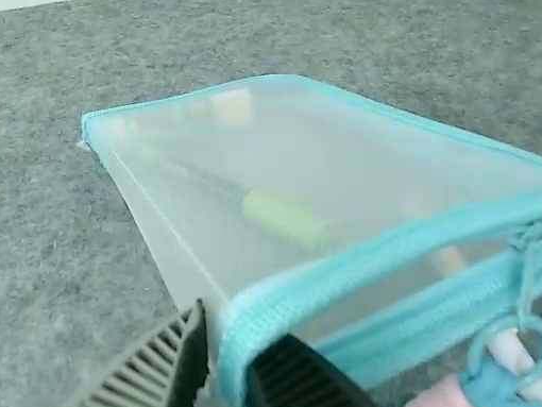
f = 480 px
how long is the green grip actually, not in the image 3.9 cm
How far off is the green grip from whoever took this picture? 19.7 cm
